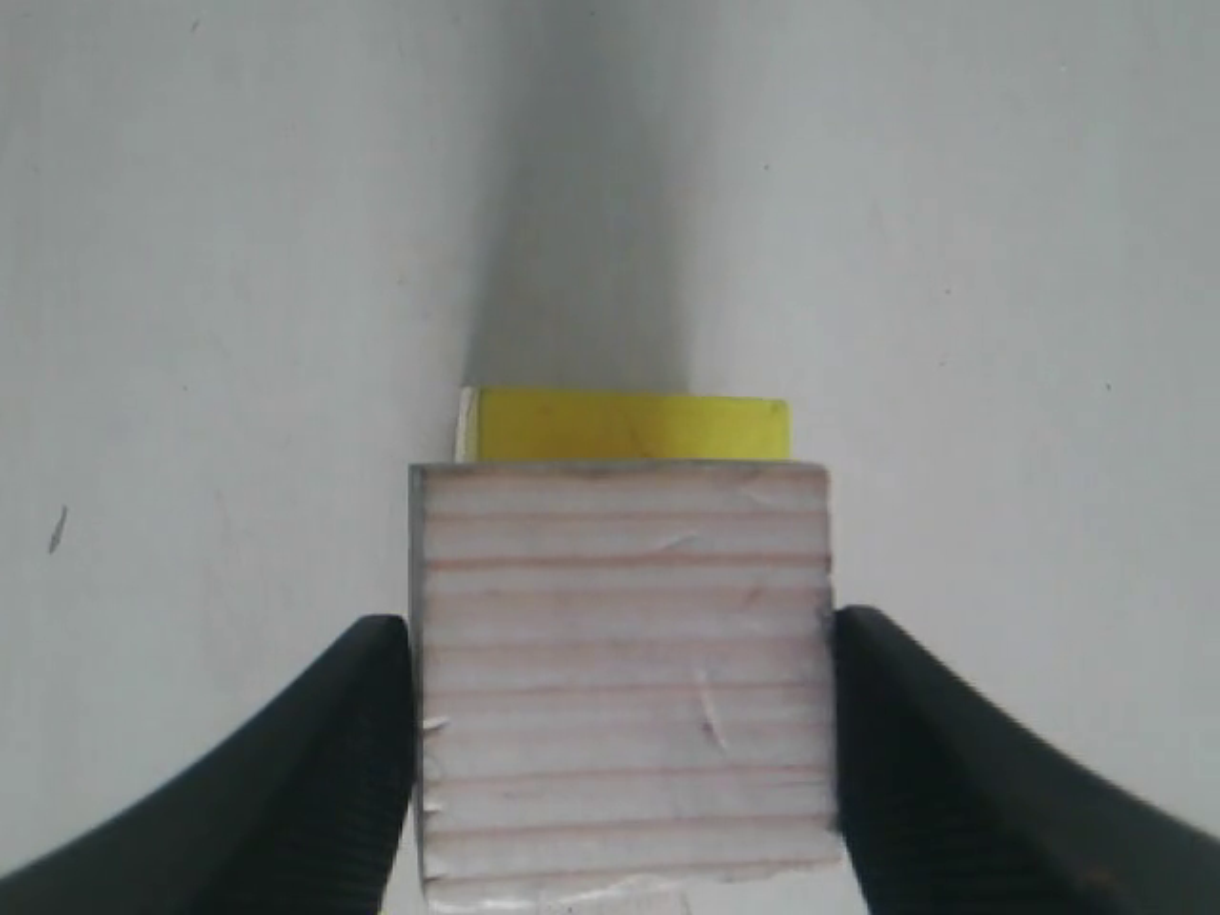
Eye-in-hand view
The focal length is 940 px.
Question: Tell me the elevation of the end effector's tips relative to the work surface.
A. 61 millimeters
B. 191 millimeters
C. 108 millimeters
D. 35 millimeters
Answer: B

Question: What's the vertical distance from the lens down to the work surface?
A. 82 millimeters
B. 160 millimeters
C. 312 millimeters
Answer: C

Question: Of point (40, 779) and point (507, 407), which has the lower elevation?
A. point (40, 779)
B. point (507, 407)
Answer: A

